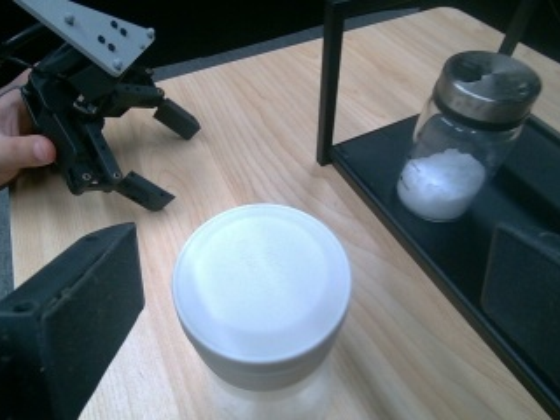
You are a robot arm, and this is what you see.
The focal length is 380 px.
the metal-lidded jar est. width: 5.9cm
the metal-lidded jar longest dimension: 11.9cm
the metal-lidded jar distance from lens: 22.2cm
